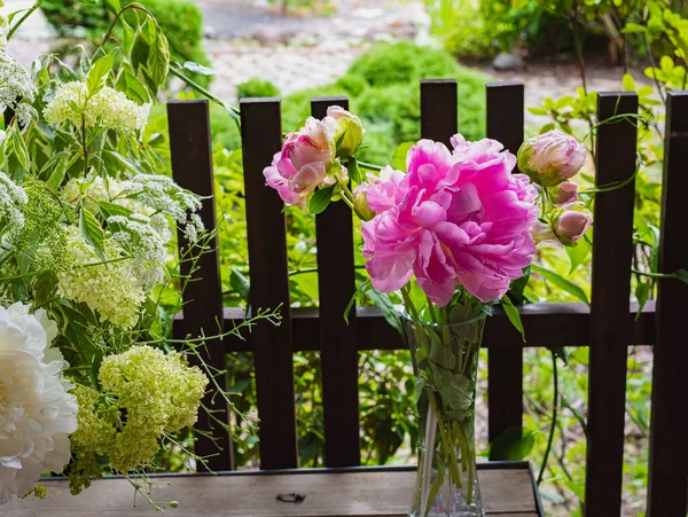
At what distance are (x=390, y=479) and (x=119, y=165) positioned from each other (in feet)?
1.72

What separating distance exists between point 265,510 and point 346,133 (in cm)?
53

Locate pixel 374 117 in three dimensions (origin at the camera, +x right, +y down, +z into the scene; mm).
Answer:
(119, -552, 4004)

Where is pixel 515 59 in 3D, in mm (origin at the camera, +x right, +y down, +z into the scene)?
(1060, -1234, 6332)

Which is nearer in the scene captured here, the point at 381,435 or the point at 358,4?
the point at 381,435

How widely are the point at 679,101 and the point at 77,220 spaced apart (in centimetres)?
75

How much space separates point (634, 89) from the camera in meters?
1.45

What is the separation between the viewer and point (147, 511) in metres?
1.25

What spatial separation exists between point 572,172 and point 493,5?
5640 millimetres

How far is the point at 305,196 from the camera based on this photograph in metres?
0.99

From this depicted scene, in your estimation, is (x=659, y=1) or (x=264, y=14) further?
(x=264, y=14)

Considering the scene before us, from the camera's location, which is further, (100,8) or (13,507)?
(100,8)

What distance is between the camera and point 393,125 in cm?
396

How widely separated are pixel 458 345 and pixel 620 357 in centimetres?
44

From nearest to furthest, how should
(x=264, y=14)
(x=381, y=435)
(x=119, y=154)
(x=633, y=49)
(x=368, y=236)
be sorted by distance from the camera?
1. (x=368, y=236)
2. (x=119, y=154)
3. (x=381, y=435)
4. (x=633, y=49)
5. (x=264, y=14)

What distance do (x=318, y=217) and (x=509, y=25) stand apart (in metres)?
5.42

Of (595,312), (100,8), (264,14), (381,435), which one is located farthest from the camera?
(264,14)

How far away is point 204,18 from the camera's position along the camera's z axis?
743 centimetres

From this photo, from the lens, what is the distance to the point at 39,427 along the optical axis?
873 millimetres

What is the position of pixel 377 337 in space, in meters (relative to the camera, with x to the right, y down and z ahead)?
(0.05, 0.11, 1.40)

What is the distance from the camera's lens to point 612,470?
4.77 feet

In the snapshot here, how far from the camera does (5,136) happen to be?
1033 mm

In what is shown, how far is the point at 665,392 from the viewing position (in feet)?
4.69
